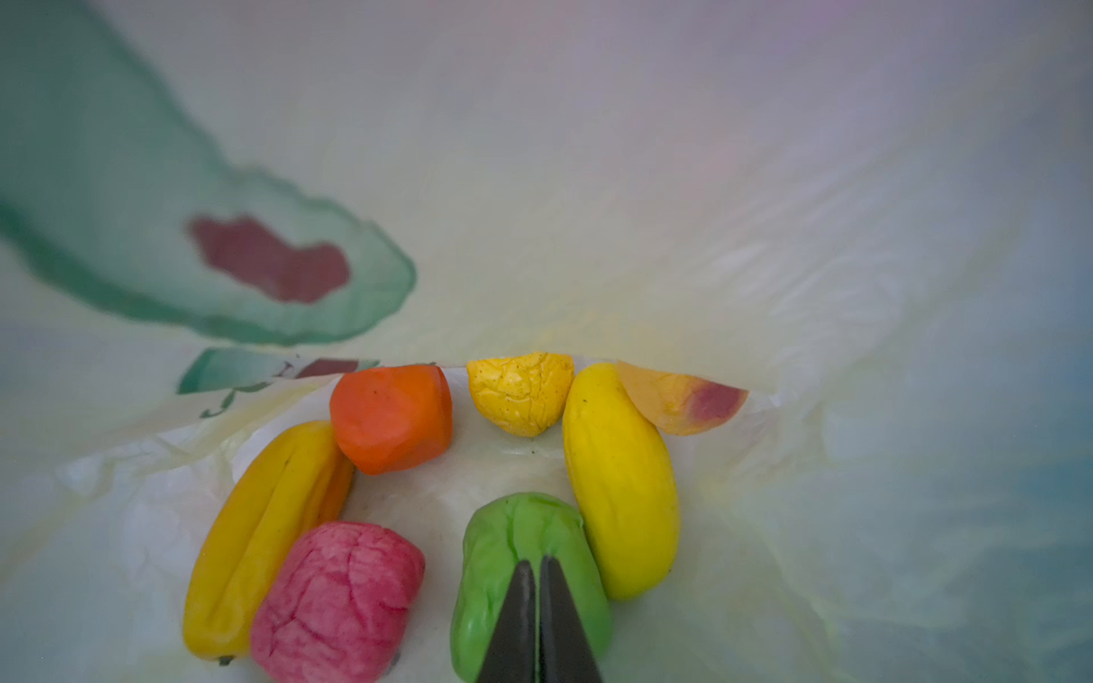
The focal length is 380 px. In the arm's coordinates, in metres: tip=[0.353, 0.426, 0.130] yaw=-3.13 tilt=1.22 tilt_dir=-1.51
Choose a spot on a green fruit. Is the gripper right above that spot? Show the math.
Green fruit: at (502, 533)
Spot straight below the gripper: (563, 659)
Error right in the picture: about -0.021 m
Error up in the picture: about 0.034 m
Picture right, in the arm's axes = (cos(yaw), sin(yaw)) = (cos(-3.13), sin(-3.13)) = (-1.000, -0.012)
Picture up, in the arm's axes = (-sin(yaw), cos(yaw)) = (0.012, -1.000)
Move = error right * picture right + error up * picture up = -0.021 * (-1.000, -0.012) + 0.034 * (0.012, -1.000) = (0.021, -0.034) m
New position = tip + move = (0.353, 0.426) + (0.021, -0.034) = (0.374, 0.392) m
Distance to move = sqrt(0.021^2 + (-0.034)^2) = 0.040 m
Lined up (within 0.02 m)? 0.040 >= 0.02, so no
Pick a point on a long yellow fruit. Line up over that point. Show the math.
Long yellow fruit: at (621, 478)
Spot straight below the gripper: (563, 659)
Error right in the picture: about 0.035 m
Error up in the picture: about 0.061 m
Picture right, in the arm's axes = (cos(yaw), sin(yaw)) = (cos(-3.13), sin(-3.13)) = (-1.000, -0.012)
Picture up, in the arm's axes = (-sin(yaw), cos(yaw)) = (0.012, -1.000)
Move = error right * picture right + error up * picture up = 0.035 * (-1.000, -0.012) + 0.061 * (0.012, -1.000) = (-0.034, -0.061) m
New position = tip + move = (0.353, 0.426) + (-0.034, -0.061) = (0.319, 0.365) m
Distance to move = sqrt((-0.034)^2 + (-0.061)^2) = 0.070 m
Lined up already (within 0.02 m)? 0.070 >= 0.02, so no
